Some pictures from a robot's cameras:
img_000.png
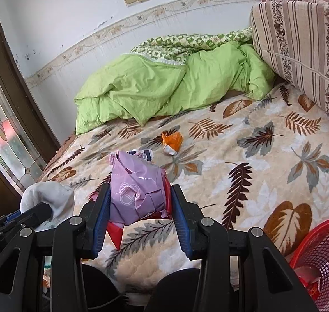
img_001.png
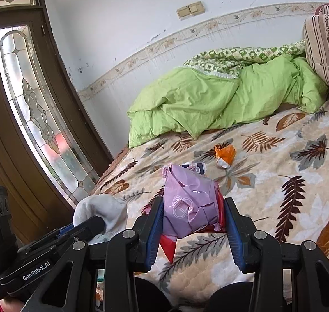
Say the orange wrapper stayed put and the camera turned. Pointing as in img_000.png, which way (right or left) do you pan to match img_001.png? Left.
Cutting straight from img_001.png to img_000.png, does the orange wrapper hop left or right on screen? Left.
